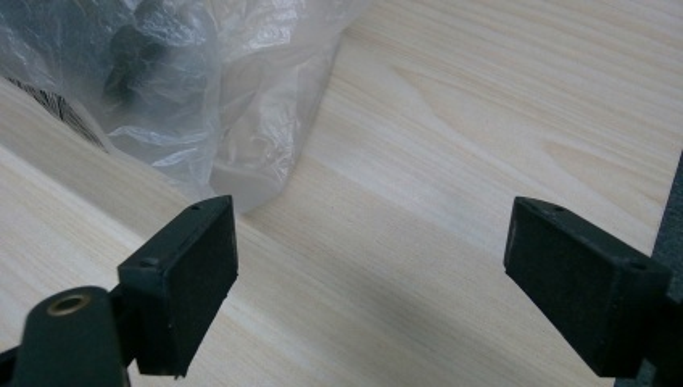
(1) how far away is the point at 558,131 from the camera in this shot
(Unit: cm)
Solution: 17.4 centimeters.
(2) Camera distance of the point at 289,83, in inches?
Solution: 7.3 inches.
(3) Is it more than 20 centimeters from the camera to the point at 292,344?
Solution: No.
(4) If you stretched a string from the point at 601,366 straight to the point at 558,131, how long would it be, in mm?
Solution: 137 millimeters.
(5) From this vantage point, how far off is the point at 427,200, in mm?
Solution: 163 millimeters.
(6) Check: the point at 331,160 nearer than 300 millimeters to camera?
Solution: Yes.
